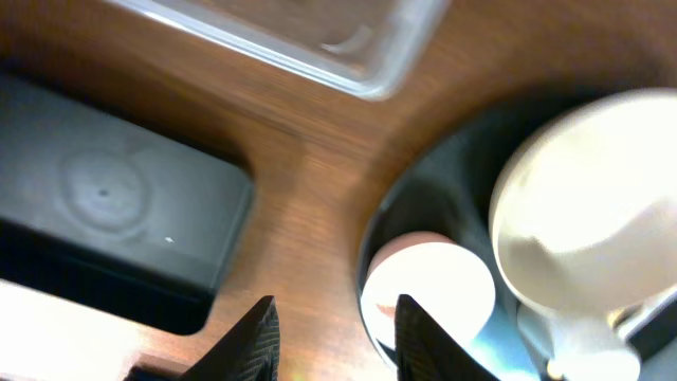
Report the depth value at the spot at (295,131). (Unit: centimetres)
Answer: 30.4cm.
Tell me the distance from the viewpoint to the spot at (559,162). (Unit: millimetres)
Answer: 315mm.
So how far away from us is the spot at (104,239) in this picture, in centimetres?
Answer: 33.1cm.
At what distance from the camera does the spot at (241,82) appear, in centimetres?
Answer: 28.9cm.
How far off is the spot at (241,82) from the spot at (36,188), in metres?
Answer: 0.217m.
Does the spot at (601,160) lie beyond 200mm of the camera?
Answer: Yes.
